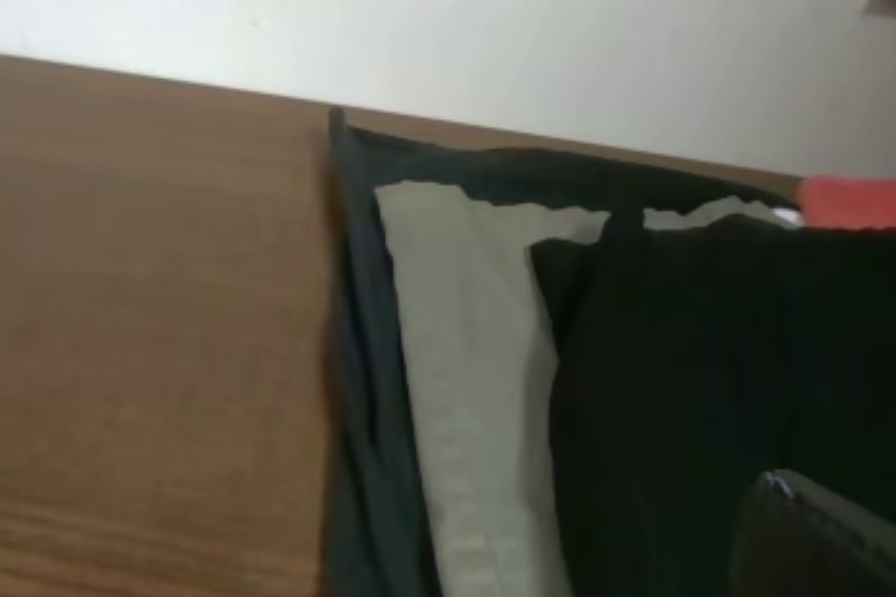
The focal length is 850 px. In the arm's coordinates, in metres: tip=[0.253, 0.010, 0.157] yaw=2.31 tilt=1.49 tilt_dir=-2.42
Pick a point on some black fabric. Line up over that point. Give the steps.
Black fabric: at (337, 569)
Going straight down, the gripper lands: below the image
Offset right in the image ≈ 0.021 m
Offset up in the image ≈ 0.119 m
Image right, in the arm's axes = (cos(yaw), sin(yaw)) = (cos(2.31), sin(2.31)) = (-0.674, 0.739)
Image up, in the arm's axes = (-sin(yaw), cos(yaw)) = (-0.739, -0.674)
Move = offset right × image right + offset up × image up = 0.021 × (-0.674, 0.739) + 0.119 × (-0.739, -0.674) = (-0.102, -0.065) m
New position = tip + move = (0.253, 0.010) + (-0.102, -0.065) = (0.151, -0.055) m
Length of the move = √((-0.102)² + (-0.065)²) = 0.121 m
Lined up already (within 0.02 m)? 0.121 ≥ 0.02, so no
